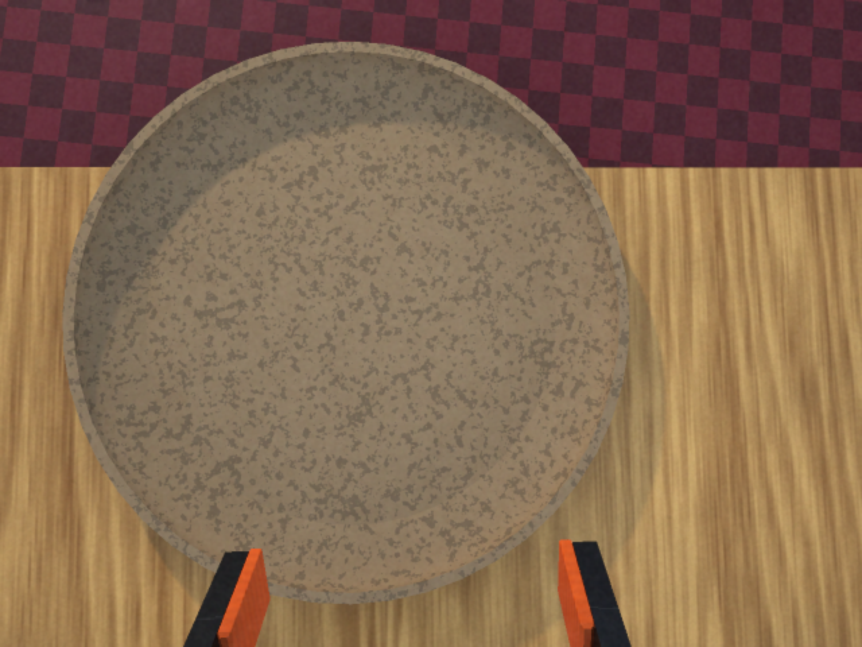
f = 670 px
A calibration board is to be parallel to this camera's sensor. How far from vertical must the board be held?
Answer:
85 degrees
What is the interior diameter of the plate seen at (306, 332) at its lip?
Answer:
162 millimetres
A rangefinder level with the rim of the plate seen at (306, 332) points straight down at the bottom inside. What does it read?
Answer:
10 millimetres
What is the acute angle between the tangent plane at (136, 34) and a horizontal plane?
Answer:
0 degrees
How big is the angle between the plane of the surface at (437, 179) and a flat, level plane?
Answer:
0 degrees
